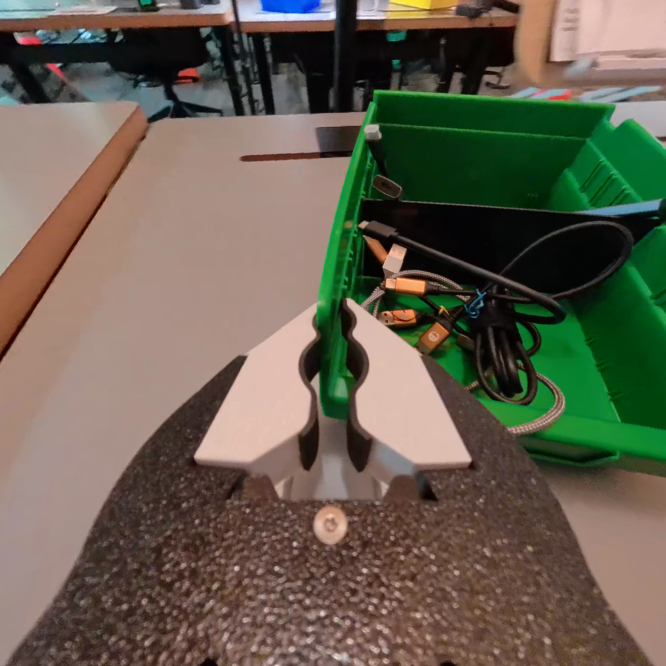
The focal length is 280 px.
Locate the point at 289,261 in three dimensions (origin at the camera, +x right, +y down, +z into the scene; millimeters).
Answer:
(-43, -72, 278)

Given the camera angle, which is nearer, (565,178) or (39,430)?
(39,430)

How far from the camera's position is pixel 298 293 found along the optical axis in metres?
0.252

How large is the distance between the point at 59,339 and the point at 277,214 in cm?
23.2

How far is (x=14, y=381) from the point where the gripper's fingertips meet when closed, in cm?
23.9

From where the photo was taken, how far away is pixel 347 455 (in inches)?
6.84

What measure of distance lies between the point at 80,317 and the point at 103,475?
141 mm

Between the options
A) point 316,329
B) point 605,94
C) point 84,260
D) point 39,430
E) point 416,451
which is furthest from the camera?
point 605,94

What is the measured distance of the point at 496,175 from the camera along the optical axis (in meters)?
0.292

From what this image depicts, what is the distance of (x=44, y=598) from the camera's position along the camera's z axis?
135 millimetres

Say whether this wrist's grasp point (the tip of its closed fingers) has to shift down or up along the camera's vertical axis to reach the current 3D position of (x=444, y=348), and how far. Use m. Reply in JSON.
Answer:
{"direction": "down", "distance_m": 0.026}

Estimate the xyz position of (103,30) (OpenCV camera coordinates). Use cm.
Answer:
(-97.5, -128.5, 118.6)

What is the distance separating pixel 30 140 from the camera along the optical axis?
375 mm

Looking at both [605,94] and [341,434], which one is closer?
[341,434]

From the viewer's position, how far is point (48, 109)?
0.438 m

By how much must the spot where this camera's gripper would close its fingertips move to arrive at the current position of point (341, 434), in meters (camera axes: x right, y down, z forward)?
(0.006, 0.080, 0.028)

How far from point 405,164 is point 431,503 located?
0.334 metres

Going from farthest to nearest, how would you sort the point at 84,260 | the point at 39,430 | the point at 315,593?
the point at 84,260, the point at 39,430, the point at 315,593

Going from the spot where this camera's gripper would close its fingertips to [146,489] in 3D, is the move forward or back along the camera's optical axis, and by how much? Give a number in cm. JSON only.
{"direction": "back", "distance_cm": 9.4}

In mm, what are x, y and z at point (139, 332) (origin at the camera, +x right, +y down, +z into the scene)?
(-157, -1, 227)

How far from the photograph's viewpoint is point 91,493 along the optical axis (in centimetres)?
16.1

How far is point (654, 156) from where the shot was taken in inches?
7.57

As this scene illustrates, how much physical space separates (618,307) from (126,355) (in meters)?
0.359

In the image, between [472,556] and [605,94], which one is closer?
[472,556]

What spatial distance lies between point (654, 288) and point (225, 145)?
1.695 feet

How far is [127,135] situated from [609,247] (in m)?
0.587

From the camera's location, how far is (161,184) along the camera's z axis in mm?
361
